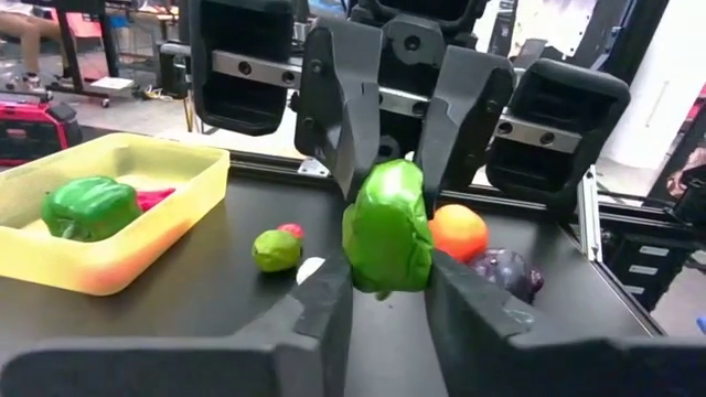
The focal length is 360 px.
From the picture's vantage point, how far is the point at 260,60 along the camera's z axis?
0.16 metres

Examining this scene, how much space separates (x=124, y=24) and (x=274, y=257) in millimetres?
5037

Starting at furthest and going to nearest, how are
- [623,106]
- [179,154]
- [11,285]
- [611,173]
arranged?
[611,173] > [179,154] > [11,285] > [623,106]

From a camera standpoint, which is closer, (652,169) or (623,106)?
(623,106)

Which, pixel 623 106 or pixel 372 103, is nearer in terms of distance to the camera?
pixel 372 103

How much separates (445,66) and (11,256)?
401mm

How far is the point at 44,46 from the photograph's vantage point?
412.2 centimetres

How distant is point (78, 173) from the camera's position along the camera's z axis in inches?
18.56

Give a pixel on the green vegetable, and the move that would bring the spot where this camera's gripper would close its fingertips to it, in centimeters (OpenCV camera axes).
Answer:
(386, 226), offset (-0.3, -1.3, -2.1)

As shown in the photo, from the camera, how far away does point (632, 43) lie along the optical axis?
468 mm

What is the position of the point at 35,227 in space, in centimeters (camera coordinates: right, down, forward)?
(-36.9, 3.0, 40.7)

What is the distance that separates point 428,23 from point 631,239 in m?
0.61

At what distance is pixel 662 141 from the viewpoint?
3.43 meters

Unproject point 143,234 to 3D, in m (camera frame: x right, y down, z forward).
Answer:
(-0.210, 0.032, 0.351)

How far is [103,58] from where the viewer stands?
4.09 m

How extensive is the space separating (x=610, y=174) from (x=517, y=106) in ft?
13.32

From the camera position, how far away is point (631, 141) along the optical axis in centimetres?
363.7

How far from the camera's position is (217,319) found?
325 millimetres
